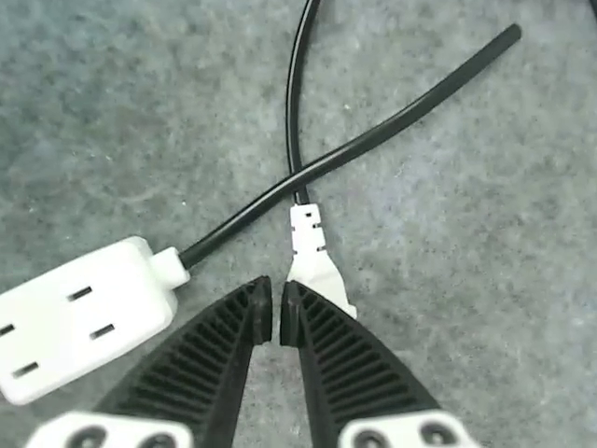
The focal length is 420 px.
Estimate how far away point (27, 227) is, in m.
0.14
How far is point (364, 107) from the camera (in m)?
0.14
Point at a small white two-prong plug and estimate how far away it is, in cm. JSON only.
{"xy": [312, 247], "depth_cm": 14.4}
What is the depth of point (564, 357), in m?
0.17
